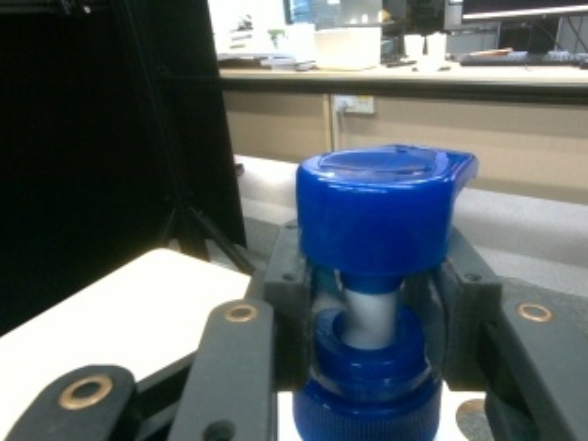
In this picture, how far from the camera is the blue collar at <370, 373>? 8.2 cm
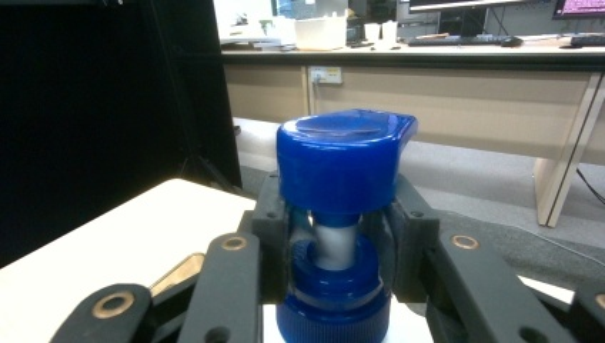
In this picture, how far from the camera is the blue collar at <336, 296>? 8.2 cm
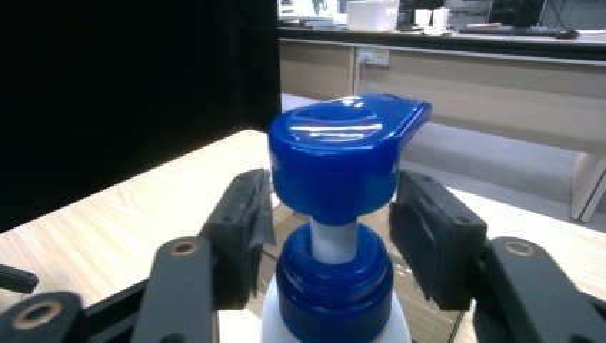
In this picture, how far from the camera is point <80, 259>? 41.1 cm
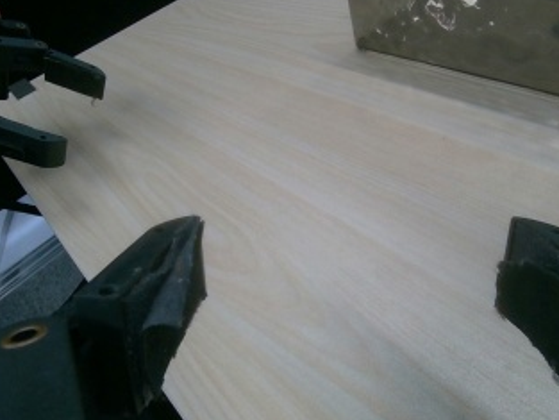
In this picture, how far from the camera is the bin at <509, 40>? 20.4 cm
